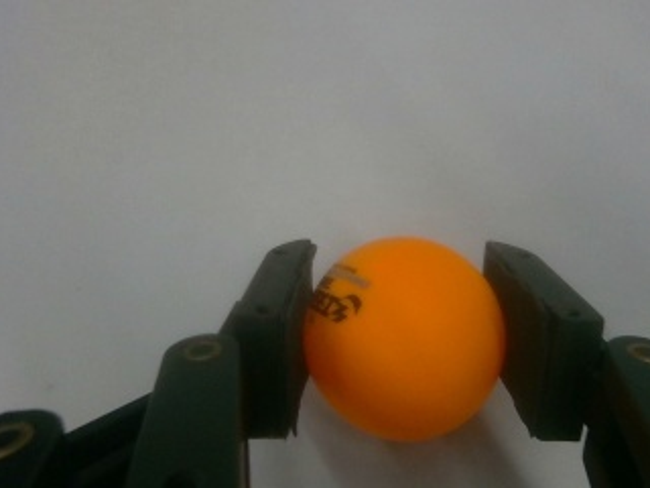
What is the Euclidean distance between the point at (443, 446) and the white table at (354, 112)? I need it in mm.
104mm
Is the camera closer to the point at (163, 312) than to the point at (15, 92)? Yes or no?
yes
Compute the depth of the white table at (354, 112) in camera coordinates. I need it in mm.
147mm
